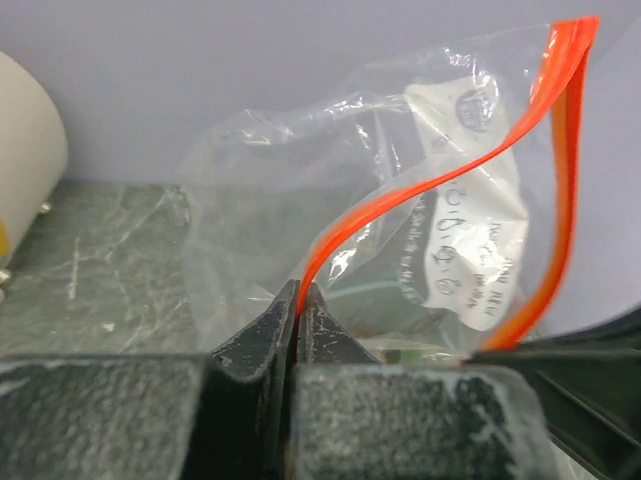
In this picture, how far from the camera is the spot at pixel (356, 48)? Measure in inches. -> Estimated at 23.2 in.
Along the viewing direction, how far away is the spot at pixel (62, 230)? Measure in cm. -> Approximately 57.8 cm.
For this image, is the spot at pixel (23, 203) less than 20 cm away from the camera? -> No
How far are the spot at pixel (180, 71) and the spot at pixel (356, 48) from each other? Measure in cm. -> ~25.9 cm
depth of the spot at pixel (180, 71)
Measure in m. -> The camera is 0.547 m from the spot at pixel (180, 71).
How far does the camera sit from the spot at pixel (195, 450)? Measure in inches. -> Roughly 1.5 in from the viewpoint.
